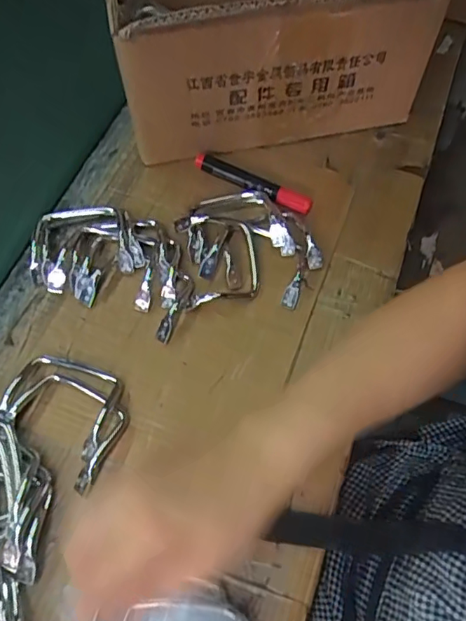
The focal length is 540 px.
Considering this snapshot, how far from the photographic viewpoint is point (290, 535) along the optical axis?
0.40 meters

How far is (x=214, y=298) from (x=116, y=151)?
0.757 ft

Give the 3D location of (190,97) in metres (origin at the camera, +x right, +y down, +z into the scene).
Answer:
(-0.041, -0.207, 0.533)

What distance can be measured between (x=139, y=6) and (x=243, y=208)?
0.778 ft

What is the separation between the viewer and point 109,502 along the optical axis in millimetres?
300

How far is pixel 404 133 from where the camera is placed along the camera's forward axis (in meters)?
0.62

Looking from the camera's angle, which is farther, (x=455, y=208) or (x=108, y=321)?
(x=455, y=208)

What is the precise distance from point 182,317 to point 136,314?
0.04m

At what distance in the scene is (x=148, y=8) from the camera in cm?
57.0

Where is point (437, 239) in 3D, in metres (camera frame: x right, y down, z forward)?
(0.297, -0.102, 0.775)

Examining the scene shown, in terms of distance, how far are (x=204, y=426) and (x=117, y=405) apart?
3.01 inches

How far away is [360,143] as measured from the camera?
606 mm

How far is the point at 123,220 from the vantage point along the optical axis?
1.761ft

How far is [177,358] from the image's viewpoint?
0.48 metres

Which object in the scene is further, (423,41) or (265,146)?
(265,146)

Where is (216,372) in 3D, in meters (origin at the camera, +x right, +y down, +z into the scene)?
(-0.015, 0.055, 0.476)

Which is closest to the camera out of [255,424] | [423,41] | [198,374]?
[255,424]

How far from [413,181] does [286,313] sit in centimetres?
22.2

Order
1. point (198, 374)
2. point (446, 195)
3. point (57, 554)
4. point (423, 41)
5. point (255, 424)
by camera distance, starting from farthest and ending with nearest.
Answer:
1. point (446, 195)
2. point (423, 41)
3. point (198, 374)
4. point (57, 554)
5. point (255, 424)

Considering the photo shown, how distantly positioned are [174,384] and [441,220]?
50.7 centimetres

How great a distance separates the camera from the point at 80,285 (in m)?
0.51

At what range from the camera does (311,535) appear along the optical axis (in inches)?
15.69
